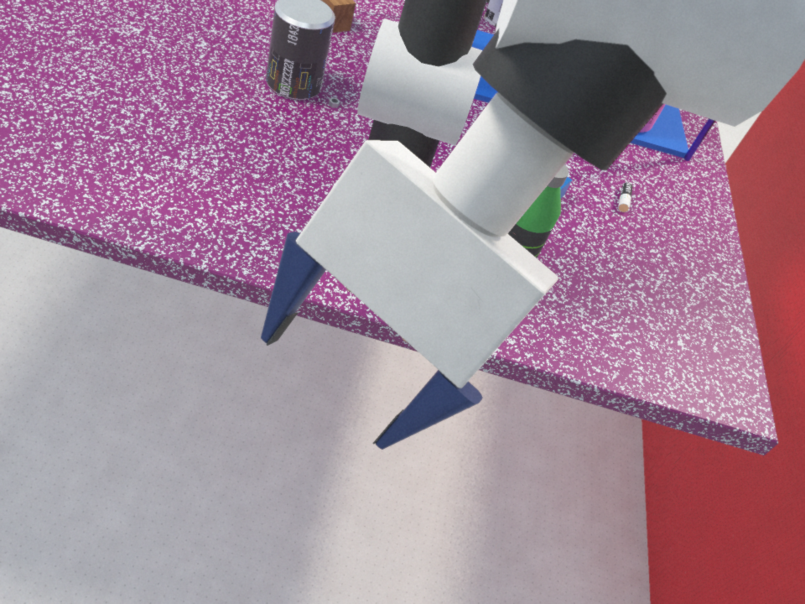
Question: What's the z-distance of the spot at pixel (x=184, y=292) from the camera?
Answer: 173.9 cm

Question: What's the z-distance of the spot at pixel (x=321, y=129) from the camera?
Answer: 97.8 cm

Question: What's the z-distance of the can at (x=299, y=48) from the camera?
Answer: 94.4 cm

